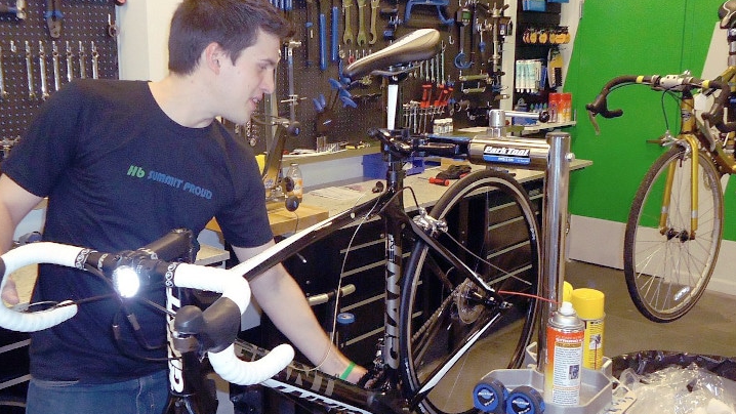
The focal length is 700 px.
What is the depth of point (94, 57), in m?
2.69
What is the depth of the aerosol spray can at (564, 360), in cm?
108.7
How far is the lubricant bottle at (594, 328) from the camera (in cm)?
123.1
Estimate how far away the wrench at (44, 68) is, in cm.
256.6
